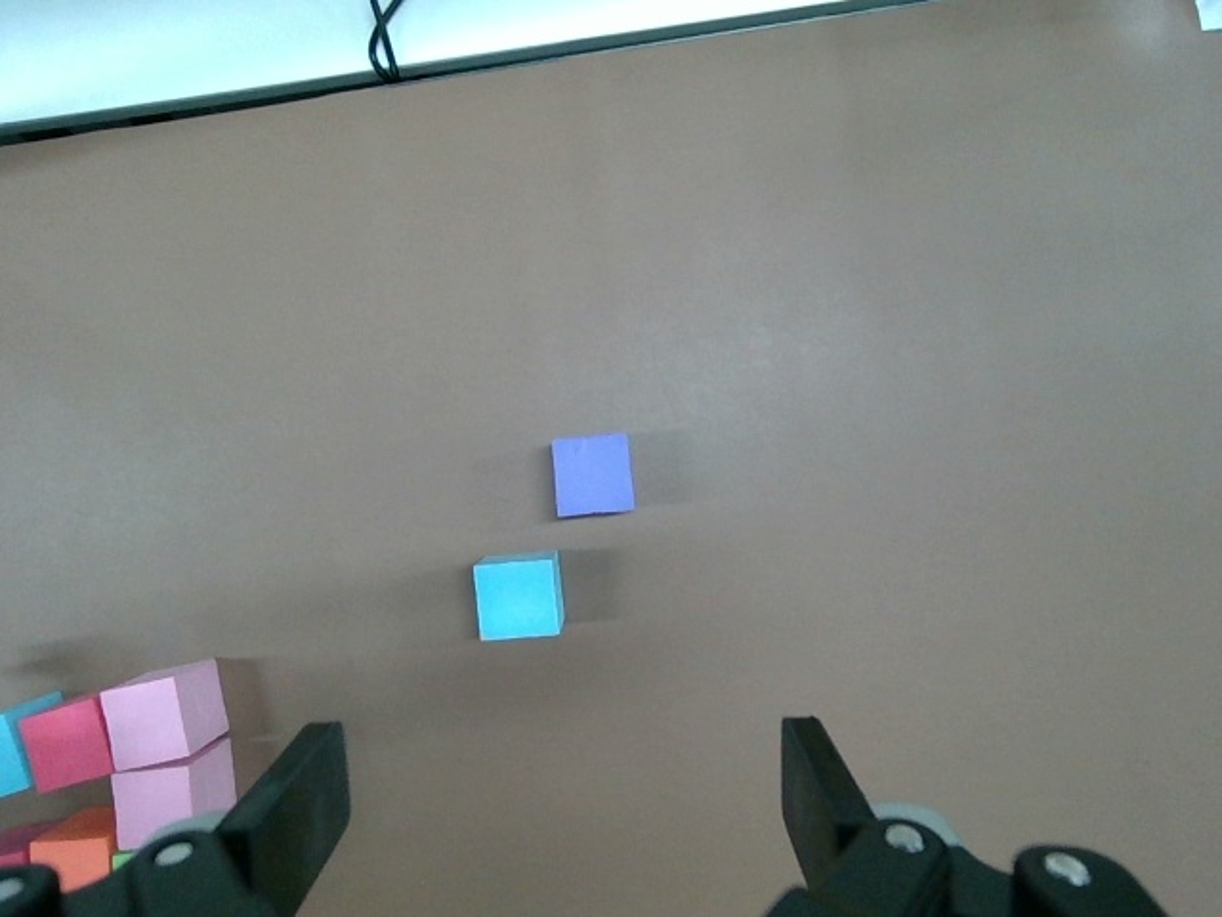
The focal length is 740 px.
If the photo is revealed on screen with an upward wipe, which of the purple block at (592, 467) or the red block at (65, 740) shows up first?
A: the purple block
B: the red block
B
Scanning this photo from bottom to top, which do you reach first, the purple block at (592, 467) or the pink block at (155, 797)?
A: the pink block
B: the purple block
A
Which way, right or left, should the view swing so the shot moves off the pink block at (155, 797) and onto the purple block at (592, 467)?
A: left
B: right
B
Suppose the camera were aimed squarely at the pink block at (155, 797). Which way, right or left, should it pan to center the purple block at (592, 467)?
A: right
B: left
A
